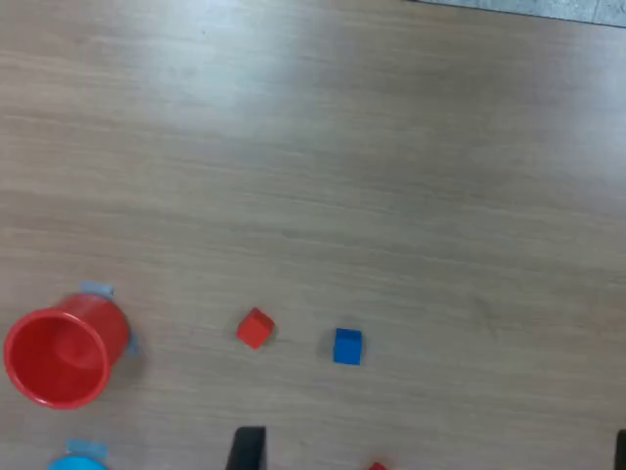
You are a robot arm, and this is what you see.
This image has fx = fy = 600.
**Question:** Moving the red cup located at (64, 348) the least distance sideways to touch a side border, which border, right or left, would it touch? Return JSON.
**Answer:** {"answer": "left"}

**Question:** Viewed from the camera, which direction does the red cup located at (64, 348) move if it trades places with the cube located at (348, 340): right or left? Return JSON.
**Answer:** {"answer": "right"}

